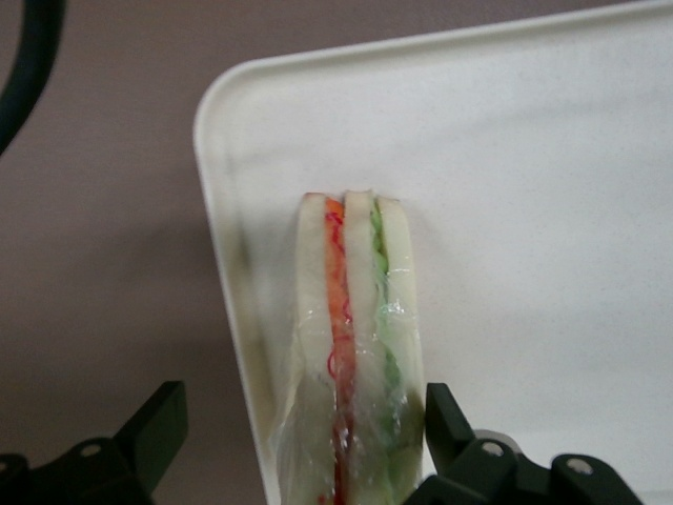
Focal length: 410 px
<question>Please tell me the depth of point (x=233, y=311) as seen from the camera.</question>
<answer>around 21.1cm</answer>
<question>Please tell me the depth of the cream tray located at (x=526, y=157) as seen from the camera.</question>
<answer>around 18.9cm</answer>
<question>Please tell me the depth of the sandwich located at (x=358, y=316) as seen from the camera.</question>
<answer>around 14.6cm</answer>
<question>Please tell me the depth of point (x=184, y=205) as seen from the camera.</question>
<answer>around 20.7cm</answer>
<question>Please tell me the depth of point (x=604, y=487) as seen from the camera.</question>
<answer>around 9.0cm</answer>
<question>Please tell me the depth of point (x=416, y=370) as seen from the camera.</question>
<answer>around 14.7cm</answer>
